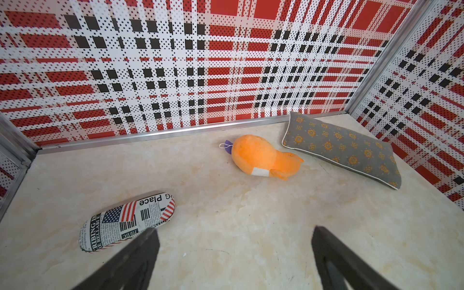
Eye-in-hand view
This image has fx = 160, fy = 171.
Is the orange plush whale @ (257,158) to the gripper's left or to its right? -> right
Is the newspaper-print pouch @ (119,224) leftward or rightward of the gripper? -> left
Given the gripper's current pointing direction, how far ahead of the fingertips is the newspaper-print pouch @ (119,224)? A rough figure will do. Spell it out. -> one hundred forty-seven millimetres
